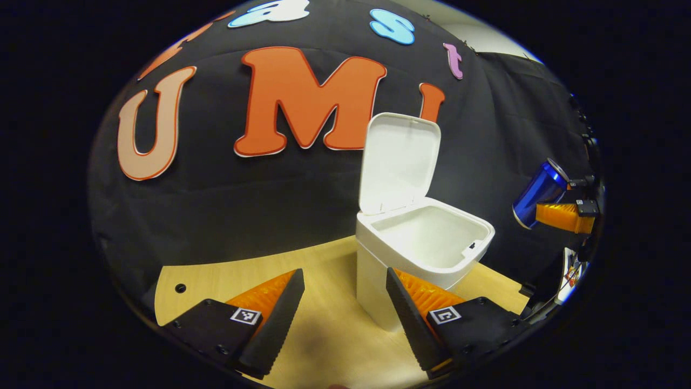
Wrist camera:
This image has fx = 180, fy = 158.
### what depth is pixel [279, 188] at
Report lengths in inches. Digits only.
16.5

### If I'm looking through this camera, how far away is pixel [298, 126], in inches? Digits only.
14.2

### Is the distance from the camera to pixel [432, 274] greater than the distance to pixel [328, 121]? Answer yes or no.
no

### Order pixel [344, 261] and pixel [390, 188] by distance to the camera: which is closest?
pixel [390, 188]

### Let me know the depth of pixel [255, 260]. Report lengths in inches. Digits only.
18.8

